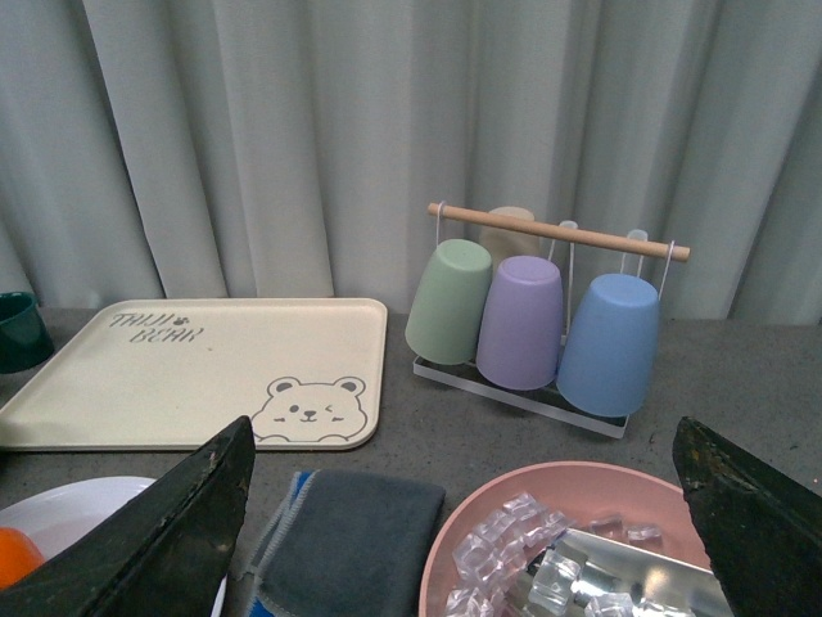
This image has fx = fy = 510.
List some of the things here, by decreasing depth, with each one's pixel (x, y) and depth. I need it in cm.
1. green cup: [26, 342]; 58.9 cm
2. cream bear tray: [306, 373]; 57.6 cm
3. beige cup: [501, 244]; 54.2 cm
4. cup drying rack: [546, 401]; 50.7 cm
5. green cup: [446, 314]; 47.3 cm
6. purple cup: [519, 345]; 44.4 cm
7. blue cup: [608, 356]; 41.1 cm
8. white plate: [57, 518]; 40.5 cm
9. dark gray cloth: [348, 544]; 37.5 cm
10. pink bowl: [585, 491]; 33.5 cm
11. clear plastic ice cube: [610, 526]; 32.4 cm
12. clear plastic ice cube: [524, 507]; 31.9 cm
13. clear plastic ice cube: [647, 536]; 31.6 cm
14. clear plastic ice cube: [552, 525]; 31.3 cm
15. clear plastic ice cube: [500, 528]; 30.9 cm
16. clear plastic ice cube: [477, 561]; 29.8 cm
17. clear plastic ice cube: [551, 590]; 28.2 cm

